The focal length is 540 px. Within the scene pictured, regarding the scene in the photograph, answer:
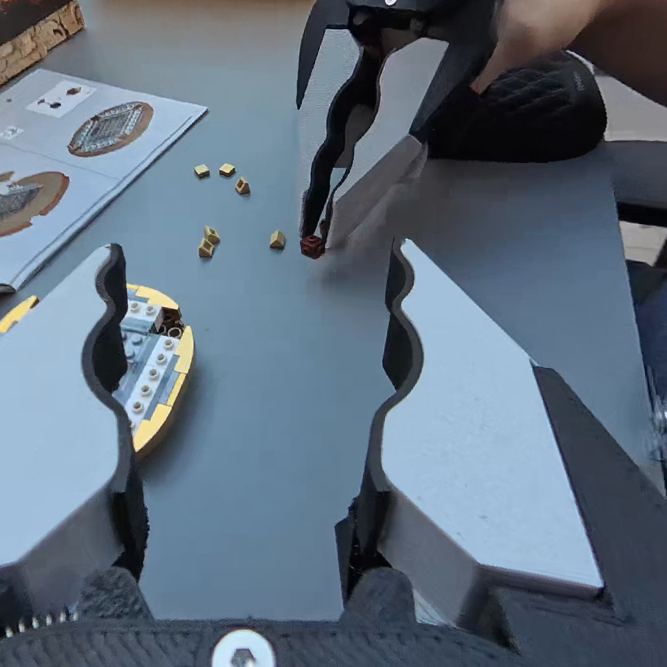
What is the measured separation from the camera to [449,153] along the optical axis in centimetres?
33.9

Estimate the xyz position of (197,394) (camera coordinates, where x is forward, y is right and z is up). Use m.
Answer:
(0.237, -0.062, -0.026)

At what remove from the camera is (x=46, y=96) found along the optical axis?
387 millimetres

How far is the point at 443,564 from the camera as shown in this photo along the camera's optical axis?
70mm

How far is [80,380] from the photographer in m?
0.084

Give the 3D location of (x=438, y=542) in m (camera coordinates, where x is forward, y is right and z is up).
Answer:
(0.069, 0.012, -0.025)

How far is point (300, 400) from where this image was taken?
0.238 meters

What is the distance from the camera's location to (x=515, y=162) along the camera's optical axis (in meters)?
0.341

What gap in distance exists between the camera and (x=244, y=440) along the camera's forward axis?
0.739 feet

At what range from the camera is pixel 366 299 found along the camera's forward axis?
27.3 cm

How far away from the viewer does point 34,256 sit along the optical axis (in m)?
0.282

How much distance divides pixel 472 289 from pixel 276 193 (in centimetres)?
12.9

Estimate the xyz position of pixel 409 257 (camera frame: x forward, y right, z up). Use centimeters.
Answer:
(12.4, 1.6, 1.8)
